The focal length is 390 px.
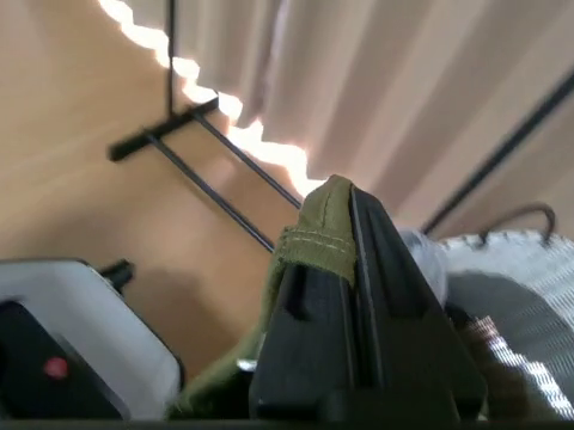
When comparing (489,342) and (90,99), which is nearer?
(489,342)

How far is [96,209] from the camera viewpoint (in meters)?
1.003

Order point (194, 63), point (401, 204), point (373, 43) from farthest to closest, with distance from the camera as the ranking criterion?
point (194, 63), point (401, 204), point (373, 43)

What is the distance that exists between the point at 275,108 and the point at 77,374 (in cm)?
79.0

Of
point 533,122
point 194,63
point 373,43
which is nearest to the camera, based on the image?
point 533,122

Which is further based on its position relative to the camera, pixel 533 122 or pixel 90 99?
pixel 90 99

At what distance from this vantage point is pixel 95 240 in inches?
37.66

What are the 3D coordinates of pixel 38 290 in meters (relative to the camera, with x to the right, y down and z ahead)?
(-0.369, 0.114, 0.604)

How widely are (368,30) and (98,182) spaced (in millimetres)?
764

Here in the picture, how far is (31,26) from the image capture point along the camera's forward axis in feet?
4.232

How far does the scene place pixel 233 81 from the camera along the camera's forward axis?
3.764 feet

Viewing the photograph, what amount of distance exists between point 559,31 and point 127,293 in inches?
37.90

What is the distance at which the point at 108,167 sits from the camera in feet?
3.518

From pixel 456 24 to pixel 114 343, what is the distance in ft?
2.484

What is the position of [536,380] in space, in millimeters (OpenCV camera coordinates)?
(530, 352, 779)

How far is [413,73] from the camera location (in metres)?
0.757

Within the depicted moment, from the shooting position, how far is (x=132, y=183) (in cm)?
106.0

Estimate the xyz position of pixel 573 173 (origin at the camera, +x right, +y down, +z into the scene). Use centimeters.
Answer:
(51.2, -7.4, 65.3)

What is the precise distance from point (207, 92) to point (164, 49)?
204 millimetres

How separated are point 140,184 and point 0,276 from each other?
497 millimetres

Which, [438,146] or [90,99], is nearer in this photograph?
[438,146]

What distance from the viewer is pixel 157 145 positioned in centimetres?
112.6

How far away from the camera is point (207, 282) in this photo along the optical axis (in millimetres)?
956
